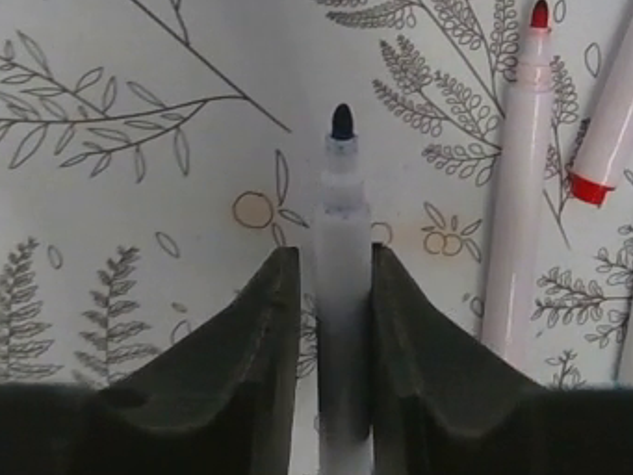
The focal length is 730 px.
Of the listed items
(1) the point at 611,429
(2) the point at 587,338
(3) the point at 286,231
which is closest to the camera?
(1) the point at 611,429

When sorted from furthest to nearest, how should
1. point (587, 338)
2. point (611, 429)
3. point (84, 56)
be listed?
point (587, 338), point (84, 56), point (611, 429)

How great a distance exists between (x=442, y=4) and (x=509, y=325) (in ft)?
0.240

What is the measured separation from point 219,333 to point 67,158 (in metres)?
0.064

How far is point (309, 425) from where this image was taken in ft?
0.581

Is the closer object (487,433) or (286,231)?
(487,433)

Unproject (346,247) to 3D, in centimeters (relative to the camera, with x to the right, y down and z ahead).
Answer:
(0.5, 0.2, 12.1)

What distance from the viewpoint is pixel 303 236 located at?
155 millimetres

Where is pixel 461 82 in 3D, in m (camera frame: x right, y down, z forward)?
(0.029, -0.031, 0.145)

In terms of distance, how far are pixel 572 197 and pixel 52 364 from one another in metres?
0.119

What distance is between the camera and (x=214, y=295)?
0.522ft

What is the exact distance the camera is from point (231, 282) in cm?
15.8

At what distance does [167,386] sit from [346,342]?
50 mm

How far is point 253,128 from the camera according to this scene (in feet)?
0.472

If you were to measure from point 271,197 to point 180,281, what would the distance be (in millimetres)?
27

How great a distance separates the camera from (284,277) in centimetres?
12.2

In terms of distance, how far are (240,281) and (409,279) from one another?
0.159ft

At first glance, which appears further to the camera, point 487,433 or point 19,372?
point 19,372

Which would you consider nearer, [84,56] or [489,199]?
[84,56]

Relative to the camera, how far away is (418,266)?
162 mm

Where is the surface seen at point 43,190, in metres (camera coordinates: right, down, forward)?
(-0.054, -0.009, 0.145)

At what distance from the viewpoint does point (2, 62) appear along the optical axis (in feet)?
0.436

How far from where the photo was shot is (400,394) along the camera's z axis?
7.7cm
